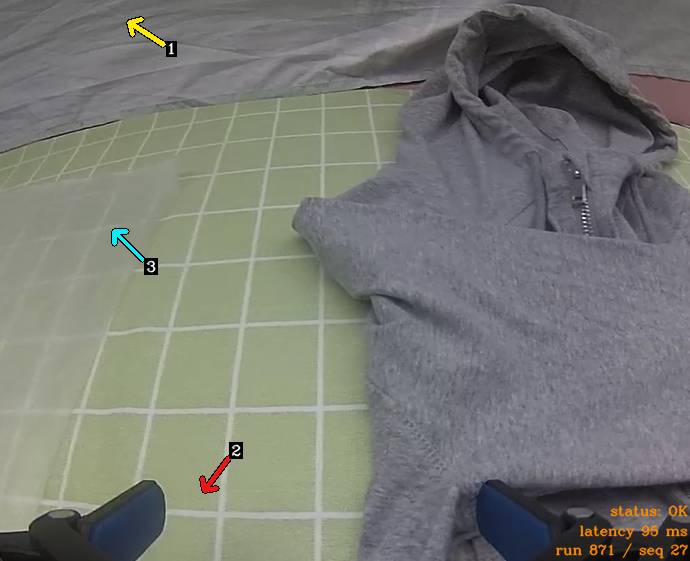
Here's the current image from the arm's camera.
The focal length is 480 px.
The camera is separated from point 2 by 6.8 in.
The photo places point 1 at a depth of 15.2 in.
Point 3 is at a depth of 11.7 in.
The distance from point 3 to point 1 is 9.7 in.
